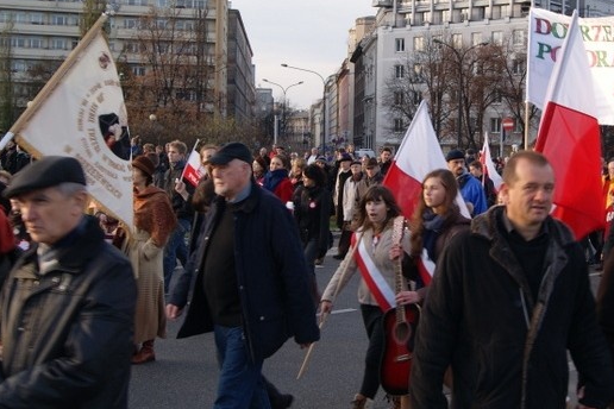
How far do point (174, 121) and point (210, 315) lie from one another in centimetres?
4108

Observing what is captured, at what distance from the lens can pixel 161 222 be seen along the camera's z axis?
8.51m

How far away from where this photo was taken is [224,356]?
5444 millimetres

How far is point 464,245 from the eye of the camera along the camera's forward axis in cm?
371

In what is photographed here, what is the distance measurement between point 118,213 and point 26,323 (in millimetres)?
4151

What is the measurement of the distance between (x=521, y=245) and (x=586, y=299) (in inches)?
14.3

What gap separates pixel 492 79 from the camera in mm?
58658

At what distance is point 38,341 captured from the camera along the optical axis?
321 centimetres

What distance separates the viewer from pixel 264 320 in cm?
527

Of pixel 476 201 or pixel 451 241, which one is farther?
pixel 476 201

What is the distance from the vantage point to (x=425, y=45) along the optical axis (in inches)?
2933

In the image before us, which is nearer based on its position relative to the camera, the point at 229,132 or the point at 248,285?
the point at 248,285

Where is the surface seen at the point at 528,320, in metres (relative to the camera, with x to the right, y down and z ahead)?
(0.81, 0.43, 3.59)

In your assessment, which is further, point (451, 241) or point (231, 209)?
point (231, 209)

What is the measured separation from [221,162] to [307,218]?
361 inches

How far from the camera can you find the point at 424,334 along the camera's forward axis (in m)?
3.75

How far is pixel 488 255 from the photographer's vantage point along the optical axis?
3.66m

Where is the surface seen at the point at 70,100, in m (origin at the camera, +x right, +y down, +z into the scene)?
(-1.57, -0.70, 6.75)

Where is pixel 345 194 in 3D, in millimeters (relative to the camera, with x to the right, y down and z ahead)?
(705, -184, 18038)

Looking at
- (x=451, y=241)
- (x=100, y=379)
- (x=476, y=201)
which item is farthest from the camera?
(x=476, y=201)

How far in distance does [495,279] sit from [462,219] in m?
2.47

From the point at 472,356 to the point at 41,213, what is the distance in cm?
161

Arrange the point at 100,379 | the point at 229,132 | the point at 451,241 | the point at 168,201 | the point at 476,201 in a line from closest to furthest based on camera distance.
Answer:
the point at 100,379
the point at 451,241
the point at 168,201
the point at 476,201
the point at 229,132
